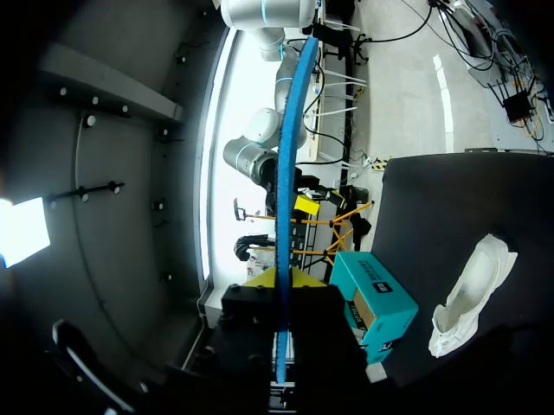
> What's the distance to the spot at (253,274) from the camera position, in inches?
136.8
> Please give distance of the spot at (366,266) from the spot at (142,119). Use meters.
3.169
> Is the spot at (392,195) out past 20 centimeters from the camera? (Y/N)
Y
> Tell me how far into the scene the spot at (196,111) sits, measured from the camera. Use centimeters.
263.2
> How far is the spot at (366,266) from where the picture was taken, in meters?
0.585
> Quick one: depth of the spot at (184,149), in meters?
2.755
